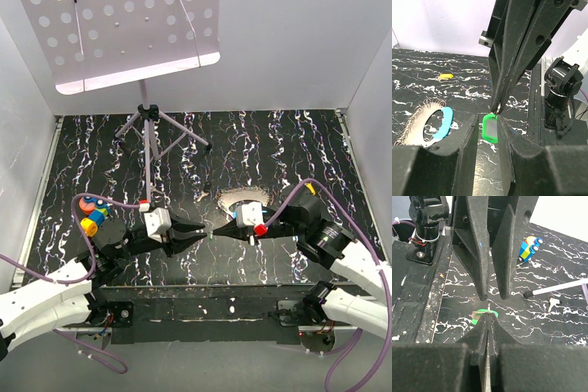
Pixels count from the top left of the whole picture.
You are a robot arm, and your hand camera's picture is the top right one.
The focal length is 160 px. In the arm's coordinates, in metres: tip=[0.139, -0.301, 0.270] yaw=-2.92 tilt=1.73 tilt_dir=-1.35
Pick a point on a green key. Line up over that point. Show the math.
Green key: at (489, 128)
Spot straight below the gripper: (487, 127)
Offset right in the picture ~ 0.002 m
Offset up in the picture ~ 0.000 m
Picture right, in the arm's axes = (cos(yaw), sin(yaw)) = (cos(-2.92), sin(-2.92)) = (-0.976, -0.220)
Picture up, in the arm's axes = (-sin(yaw), cos(yaw)) = (0.220, -0.976)
Move = offset right * picture right + offset up * picture up = 0.002 * (-0.976, -0.220) + 0.000 * (0.220, -0.976) = (-0.002, 0.000) m
Goal = tip + move = (0.139, -0.301) + (-0.002, 0.000) = (0.137, -0.301) m
Distance to move = sqrt((-0.002)**2 + 0.000**2) = 0.002 m
Lined up before the move (within 0.02 m)? 0.002 < 0.02, so yes
